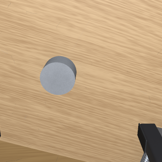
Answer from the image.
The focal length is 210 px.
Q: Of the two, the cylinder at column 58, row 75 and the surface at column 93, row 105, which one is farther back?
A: Between the cylinder at column 58, row 75 and the surface at column 93, row 105, the more distant from the lens is the surface at column 93, row 105.
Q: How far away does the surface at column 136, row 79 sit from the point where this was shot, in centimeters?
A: The surface at column 136, row 79 is at a depth of 23.6 cm.
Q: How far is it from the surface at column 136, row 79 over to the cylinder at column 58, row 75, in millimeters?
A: The direct distance between the surface at column 136, row 79 and the cylinder at column 58, row 75 works out to 87 mm.
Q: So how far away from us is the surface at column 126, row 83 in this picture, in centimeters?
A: From the lens, the surface at column 126, row 83 is about 23.8 cm away.
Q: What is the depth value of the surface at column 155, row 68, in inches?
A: In camera coordinates, the surface at column 155, row 68 has a depth of 9.1 in.
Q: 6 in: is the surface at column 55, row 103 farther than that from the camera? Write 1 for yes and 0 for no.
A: 1
